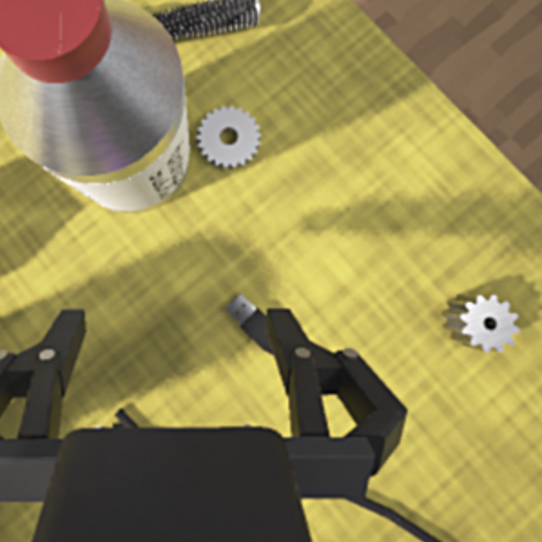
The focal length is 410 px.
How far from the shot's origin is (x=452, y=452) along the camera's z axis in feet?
0.855

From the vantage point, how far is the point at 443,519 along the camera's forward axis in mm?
260

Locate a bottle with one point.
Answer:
(91,91)

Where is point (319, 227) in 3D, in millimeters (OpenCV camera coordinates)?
(24, -28, 247)

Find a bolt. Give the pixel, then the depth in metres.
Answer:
(211, 15), 0.211 metres

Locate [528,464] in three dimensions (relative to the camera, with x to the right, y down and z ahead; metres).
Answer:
(0.126, 0.094, 0.268)

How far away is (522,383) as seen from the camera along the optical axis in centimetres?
26.7

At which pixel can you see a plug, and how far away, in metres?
[251,321], 0.232 metres

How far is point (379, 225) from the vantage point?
0.253 meters

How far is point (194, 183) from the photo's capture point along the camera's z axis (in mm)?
233

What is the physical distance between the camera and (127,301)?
0.746ft

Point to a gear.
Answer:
(231,125)

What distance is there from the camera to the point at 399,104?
0.834 ft

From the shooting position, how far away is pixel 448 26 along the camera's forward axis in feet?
4.228
